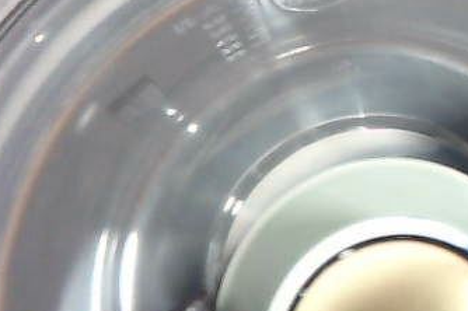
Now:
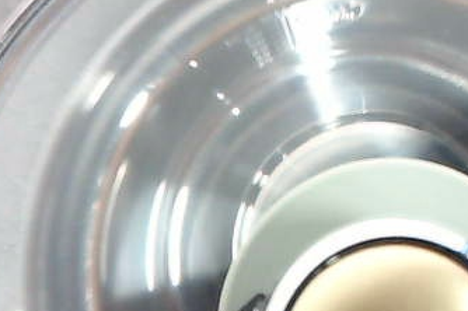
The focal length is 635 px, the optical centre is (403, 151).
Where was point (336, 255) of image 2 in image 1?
moved
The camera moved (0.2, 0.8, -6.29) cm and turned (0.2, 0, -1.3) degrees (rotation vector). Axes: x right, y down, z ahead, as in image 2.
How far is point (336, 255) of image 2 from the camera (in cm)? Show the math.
Match in image 1: it moved, so can't triangulate
Depth ≈ 10.9 cm
